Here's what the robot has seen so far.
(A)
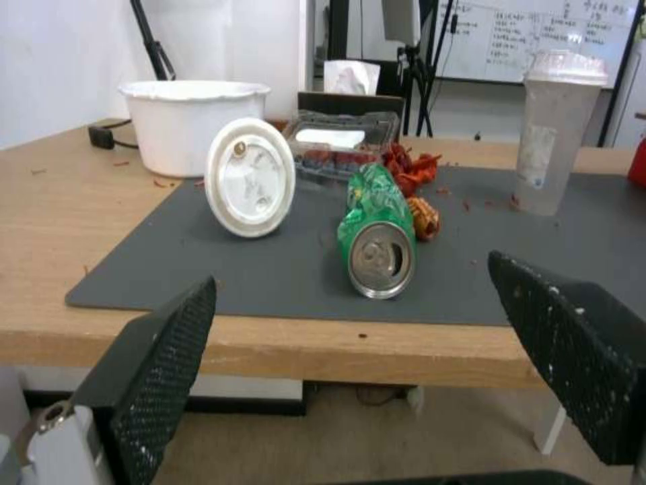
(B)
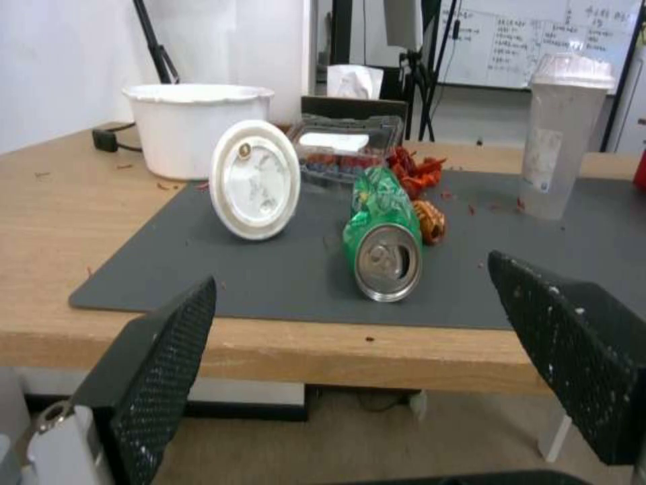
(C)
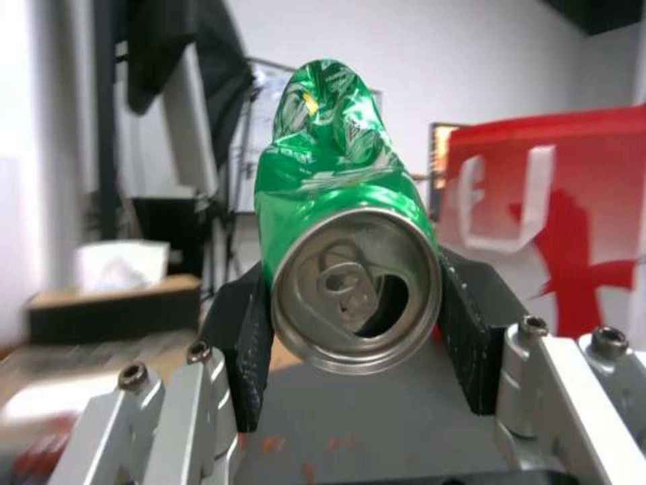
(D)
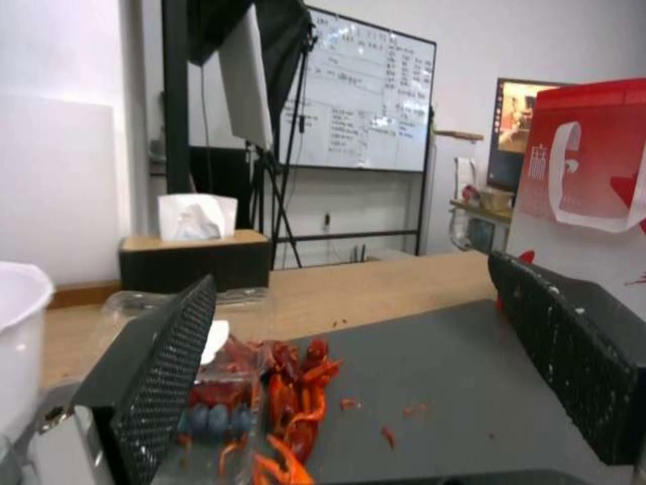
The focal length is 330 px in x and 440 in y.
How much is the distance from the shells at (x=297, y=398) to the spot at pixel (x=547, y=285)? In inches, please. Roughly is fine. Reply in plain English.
I get 11 in.
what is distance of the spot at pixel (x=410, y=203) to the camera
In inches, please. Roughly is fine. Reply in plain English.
Looks like 131 in.
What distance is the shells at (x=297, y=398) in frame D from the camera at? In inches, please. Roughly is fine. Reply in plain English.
It's about 13 in away.
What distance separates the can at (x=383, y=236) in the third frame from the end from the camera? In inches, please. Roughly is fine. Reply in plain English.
10 in.
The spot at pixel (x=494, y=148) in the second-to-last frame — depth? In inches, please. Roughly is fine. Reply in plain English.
19 in.
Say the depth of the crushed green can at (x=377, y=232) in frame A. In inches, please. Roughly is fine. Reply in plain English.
About 10 in.
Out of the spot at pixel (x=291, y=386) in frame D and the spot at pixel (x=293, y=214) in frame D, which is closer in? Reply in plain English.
That would be the spot at pixel (x=291, y=386) in frame D.
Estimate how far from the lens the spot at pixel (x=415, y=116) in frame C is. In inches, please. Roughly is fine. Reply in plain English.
Somewhere near 138 in.
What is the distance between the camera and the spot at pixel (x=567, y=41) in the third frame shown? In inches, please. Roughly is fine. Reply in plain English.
Estimated at 190 in.
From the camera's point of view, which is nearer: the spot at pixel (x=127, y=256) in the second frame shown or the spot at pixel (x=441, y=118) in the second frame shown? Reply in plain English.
The spot at pixel (x=127, y=256) in the second frame shown is nearer the lens.
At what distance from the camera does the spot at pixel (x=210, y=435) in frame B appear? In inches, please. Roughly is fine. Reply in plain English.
43 in, roughly.
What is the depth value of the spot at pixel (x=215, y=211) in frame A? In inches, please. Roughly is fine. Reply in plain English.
Roughly 13 in from the viewpoint.
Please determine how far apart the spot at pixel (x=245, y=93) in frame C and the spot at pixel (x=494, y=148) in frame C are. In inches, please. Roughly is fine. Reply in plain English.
I get 42 in.
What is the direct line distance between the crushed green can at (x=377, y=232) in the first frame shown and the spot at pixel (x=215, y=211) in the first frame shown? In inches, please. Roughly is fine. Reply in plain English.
Roughly 7 in in a straight line.
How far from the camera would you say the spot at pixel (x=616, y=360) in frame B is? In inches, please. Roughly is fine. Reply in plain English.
Estimated at 3 in.
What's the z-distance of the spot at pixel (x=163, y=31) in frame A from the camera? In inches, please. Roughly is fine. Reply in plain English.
I'd estimate 30 in.
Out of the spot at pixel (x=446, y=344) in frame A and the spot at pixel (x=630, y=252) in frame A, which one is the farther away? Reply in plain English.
The spot at pixel (x=630, y=252) in frame A is further away.
